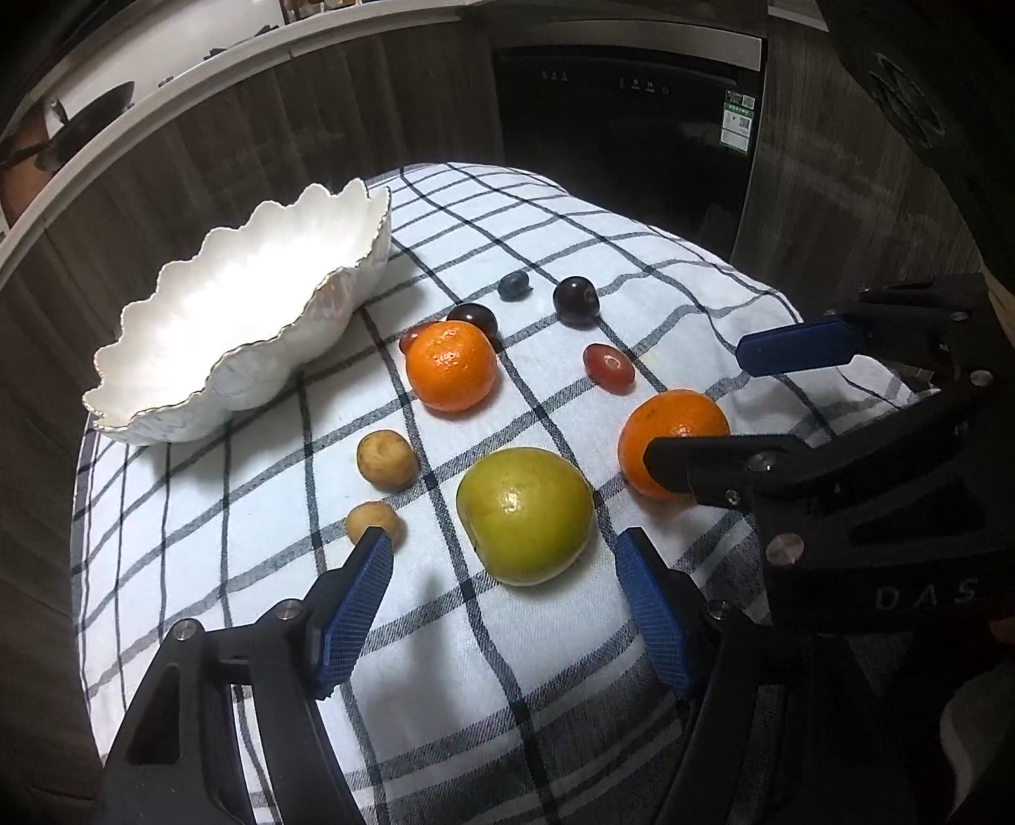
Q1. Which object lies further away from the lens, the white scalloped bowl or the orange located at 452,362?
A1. the white scalloped bowl

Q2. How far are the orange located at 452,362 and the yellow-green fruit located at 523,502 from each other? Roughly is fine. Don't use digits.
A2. eighty-one millimetres

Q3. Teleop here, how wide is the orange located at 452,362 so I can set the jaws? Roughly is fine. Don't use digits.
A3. forty-one millimetres

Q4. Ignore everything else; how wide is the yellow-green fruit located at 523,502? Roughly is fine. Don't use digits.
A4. forty-two millimetres

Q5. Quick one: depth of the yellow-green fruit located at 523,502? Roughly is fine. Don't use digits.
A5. one hundred fifteen millimetres

